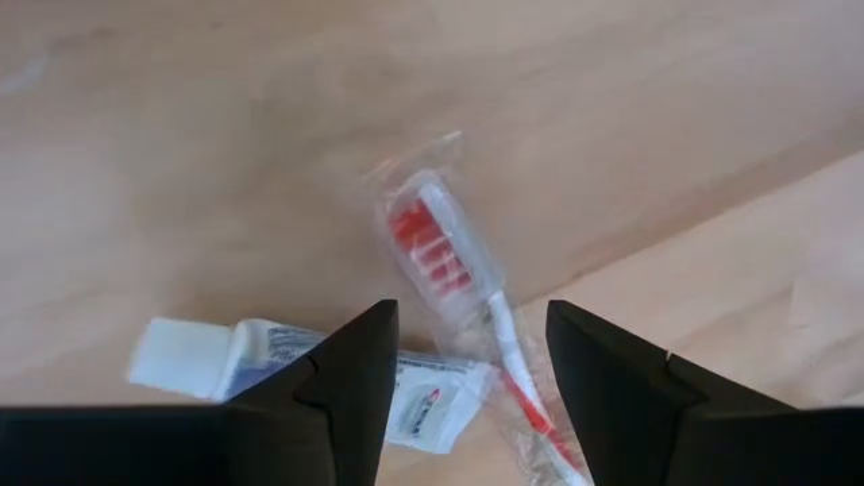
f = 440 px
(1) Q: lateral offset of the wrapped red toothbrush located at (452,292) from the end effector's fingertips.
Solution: left 5 millimetres
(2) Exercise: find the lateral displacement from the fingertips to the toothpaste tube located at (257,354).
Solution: left 50 millimetres
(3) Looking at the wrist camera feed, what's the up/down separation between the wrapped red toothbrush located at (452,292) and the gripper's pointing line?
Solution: up 2 millimetres
